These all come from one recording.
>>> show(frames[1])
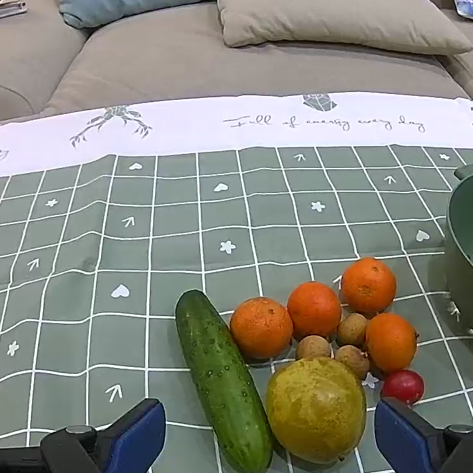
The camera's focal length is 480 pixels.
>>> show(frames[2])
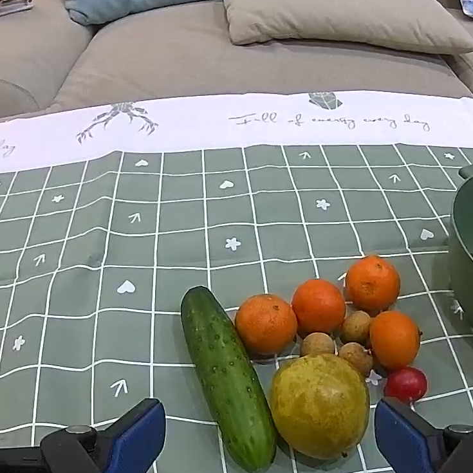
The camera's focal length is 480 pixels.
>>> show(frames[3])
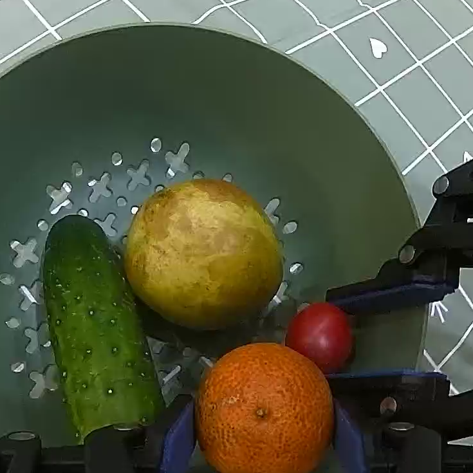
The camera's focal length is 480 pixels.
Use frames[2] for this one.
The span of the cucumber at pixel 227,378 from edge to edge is 0.04 m.
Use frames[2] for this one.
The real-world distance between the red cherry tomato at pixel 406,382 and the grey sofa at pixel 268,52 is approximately 0.63 m.
